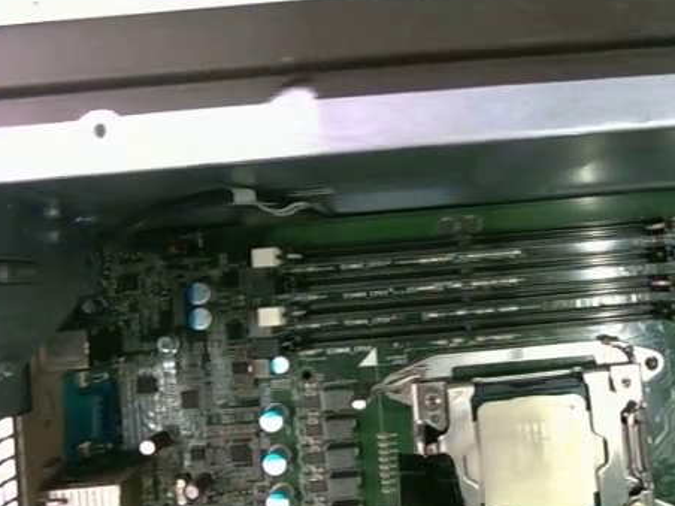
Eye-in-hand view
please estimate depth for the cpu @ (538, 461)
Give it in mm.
about 201 mm
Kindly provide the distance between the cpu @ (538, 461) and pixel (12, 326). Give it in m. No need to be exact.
about 0.17 m
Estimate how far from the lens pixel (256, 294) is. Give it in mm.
about 206 mm
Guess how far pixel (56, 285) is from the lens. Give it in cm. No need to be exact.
about 16 cm
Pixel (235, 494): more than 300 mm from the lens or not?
no
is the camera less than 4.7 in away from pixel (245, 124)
yes
